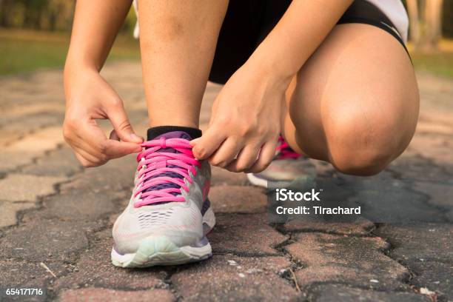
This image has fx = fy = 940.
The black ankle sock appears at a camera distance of 107.0 centimeters.
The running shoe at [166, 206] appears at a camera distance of 102.0 centimeters.
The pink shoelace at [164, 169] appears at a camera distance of 104.7 centimeters.
